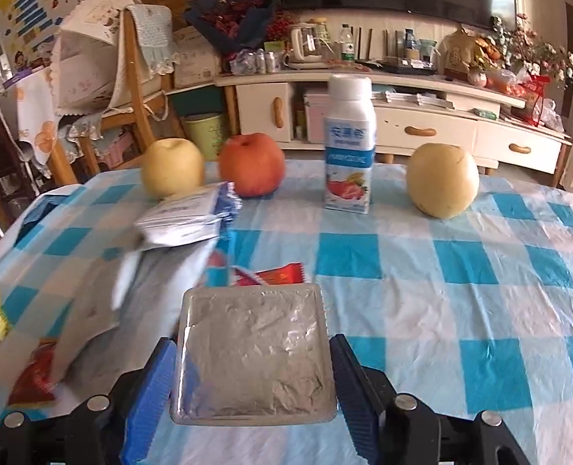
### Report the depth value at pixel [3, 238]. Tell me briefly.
32.2 cm from the camera.

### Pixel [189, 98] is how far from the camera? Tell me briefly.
Around 141.2 cm.

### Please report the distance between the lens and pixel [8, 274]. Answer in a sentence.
It's 27.1 cm away.

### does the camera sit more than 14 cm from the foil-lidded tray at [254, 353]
Nope

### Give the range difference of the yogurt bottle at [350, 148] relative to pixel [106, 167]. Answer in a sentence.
My estimate is -127.8 cm.

